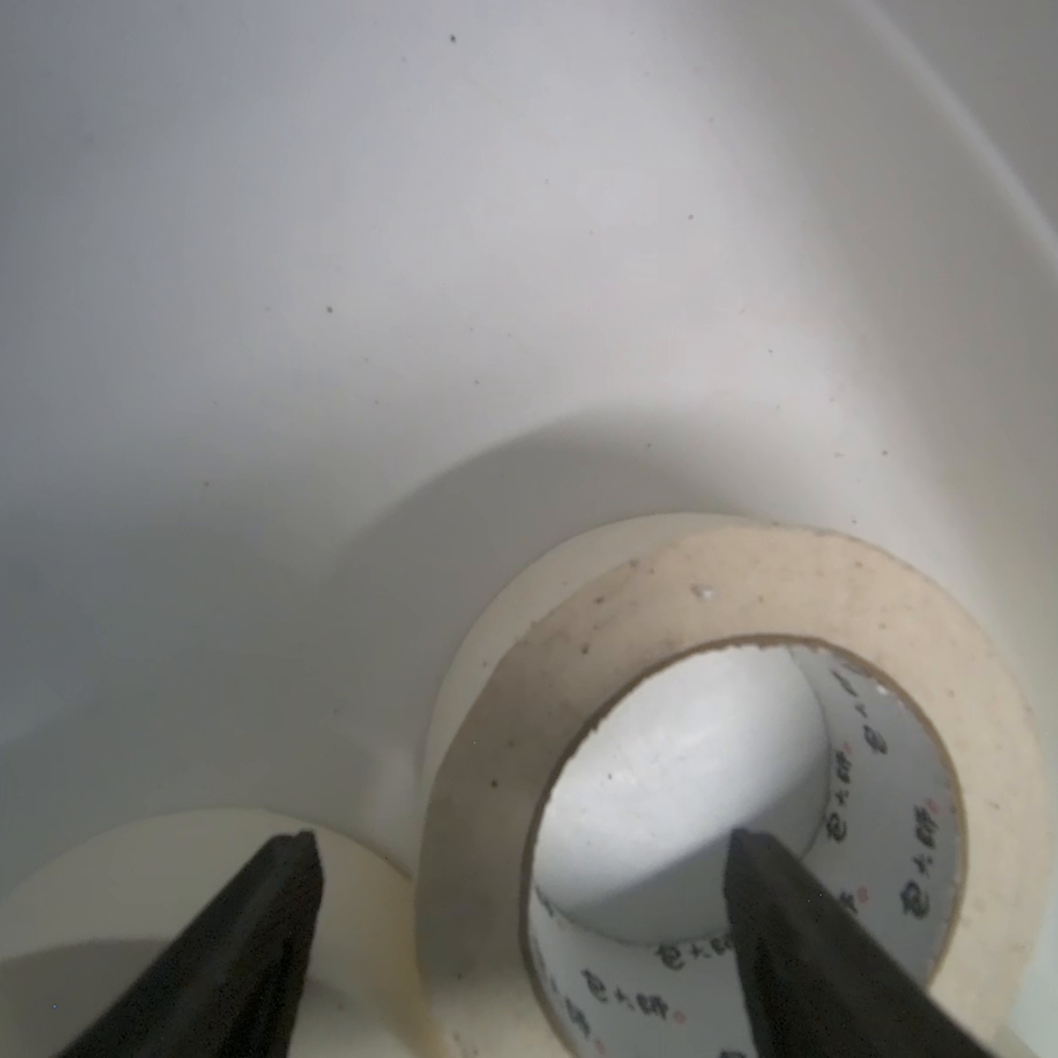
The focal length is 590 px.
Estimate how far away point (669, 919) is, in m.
0.140
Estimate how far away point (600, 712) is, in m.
0.097
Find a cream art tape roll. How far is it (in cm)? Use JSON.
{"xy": [713, 674], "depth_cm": 13.6}
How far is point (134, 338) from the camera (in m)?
0.115
